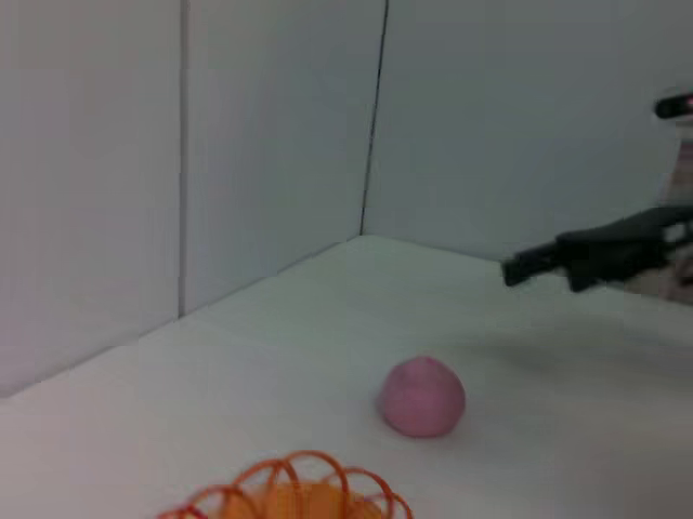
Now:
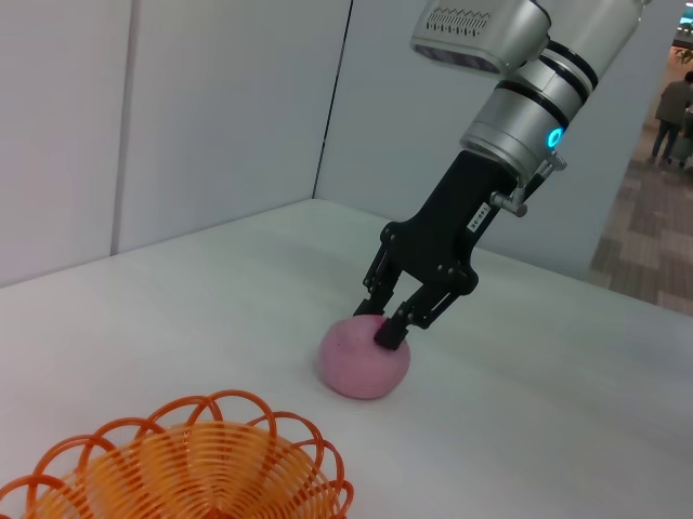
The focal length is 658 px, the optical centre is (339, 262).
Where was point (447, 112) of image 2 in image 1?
[482, 136]
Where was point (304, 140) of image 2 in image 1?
[345, 178]
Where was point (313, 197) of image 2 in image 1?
[361, 233]
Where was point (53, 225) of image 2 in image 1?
[125, 297]
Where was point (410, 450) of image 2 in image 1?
[477, 486]
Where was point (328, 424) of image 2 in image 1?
[396, 467]
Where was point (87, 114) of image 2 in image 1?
[146, 193]
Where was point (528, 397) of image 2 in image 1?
[589, 420]
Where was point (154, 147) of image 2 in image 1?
[207, 211]
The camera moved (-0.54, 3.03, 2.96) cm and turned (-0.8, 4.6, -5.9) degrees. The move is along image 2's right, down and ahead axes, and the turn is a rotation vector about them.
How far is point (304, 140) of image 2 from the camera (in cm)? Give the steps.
In image 1: (345, 178)
Lens distortion: small
Without the rotation = (345, 178) rotated by (0.8, -4.6, 5.9) degrees = (301, 167)
Parallax in y = 167 - 140 = 27 px
Pixels from centre = 167 - 262 = -95 px
Depth = (focal length × move down - pixels from centre × move ahead) / parallax = (658 × 3.03 - (-95) × 2.96) / 27 = (1993.74 - (-281.2)) / 27 = 2274.94 / 27 = 84.3 cm
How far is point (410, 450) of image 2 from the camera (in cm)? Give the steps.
In image 1: (477, 486)
Lens distortion: small
Without the rotation = (477, 486) rotated by (0.8, -4.6, 5.9) degrees = (399, 483)
Parallax in y = 483 - 450 = 33 px
Pixels from centre = 483 - 262 = 221 px
Depth = (focal length × move down - pixels from centre × move ahead) / parallax = (658 × 3.03 - 221 × 2.96) / 33 = (1993.74 - 654.16) / 33 = 1339.58 / 33 = 40.6 cm
